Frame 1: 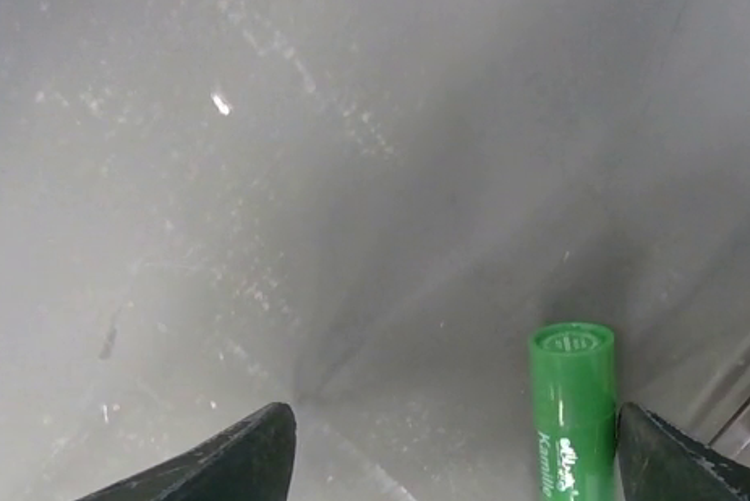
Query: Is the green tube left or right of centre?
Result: right
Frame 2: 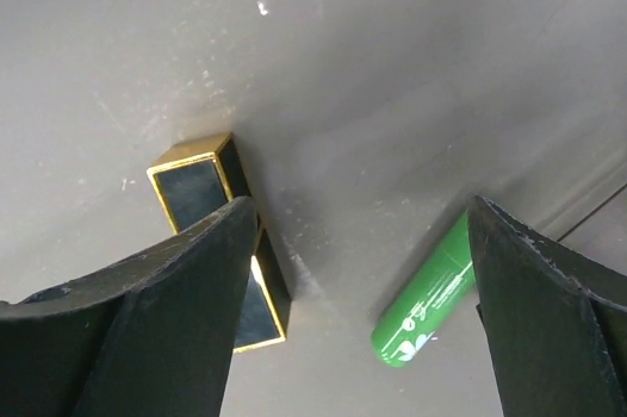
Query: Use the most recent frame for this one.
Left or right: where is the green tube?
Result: right
